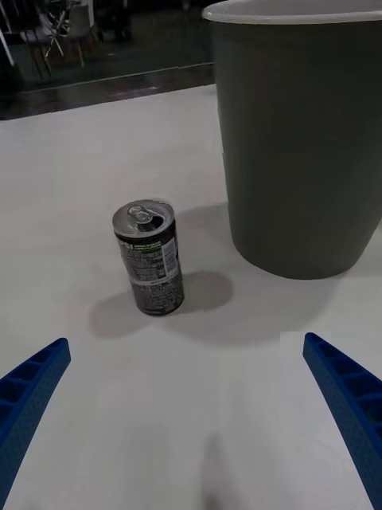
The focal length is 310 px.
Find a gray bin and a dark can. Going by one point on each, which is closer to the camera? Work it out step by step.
Gray bin: pixel (300, 114), depth ~ 21.3 cm
Dark can: pixel (147, 241), depth ~ 24.7 cm
Comparison: 21.3 < 24.7
Answer: gray bin
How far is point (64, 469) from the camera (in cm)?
22.0
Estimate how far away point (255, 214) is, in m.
0.30
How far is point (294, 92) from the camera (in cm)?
20.5
